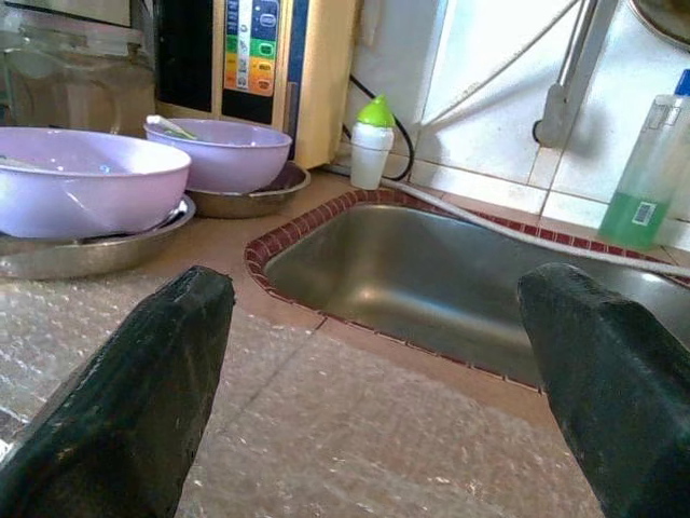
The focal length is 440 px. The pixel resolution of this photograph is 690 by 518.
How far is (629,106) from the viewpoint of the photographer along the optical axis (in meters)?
0.521

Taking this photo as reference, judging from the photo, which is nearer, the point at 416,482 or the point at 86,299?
the point at 416,482

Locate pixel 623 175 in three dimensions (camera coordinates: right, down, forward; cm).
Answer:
(33.6, -9.5, 51.8)

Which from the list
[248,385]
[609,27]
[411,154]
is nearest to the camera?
[248,385]

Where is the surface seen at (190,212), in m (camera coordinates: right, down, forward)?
(-0.112, -0.031, 0.315)

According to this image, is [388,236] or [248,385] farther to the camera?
[388,236]

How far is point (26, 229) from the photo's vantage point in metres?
0.247

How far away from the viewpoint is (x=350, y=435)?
18.8 centimetres

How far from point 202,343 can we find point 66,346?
179mm

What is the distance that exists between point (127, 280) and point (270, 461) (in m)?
0.167

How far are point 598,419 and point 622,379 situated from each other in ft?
0.035

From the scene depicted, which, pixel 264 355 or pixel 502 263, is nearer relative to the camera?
pixel 264 355

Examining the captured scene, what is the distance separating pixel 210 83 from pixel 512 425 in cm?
50.1

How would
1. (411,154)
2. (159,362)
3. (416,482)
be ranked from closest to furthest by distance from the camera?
(159,362)
(416,482)
(411,154)

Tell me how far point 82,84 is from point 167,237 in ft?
0.872

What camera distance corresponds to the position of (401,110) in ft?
2.042

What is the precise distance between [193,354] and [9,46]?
0.526 meters

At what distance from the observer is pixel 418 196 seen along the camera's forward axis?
1.874 ft

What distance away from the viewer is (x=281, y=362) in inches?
8.93

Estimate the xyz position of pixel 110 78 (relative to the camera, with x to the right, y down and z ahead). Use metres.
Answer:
(-0.247, -0.186, 0.454)

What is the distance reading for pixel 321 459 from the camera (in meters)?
0.175

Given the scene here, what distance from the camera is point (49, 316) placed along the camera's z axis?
9.19 inches

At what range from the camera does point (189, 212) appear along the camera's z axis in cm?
31.5
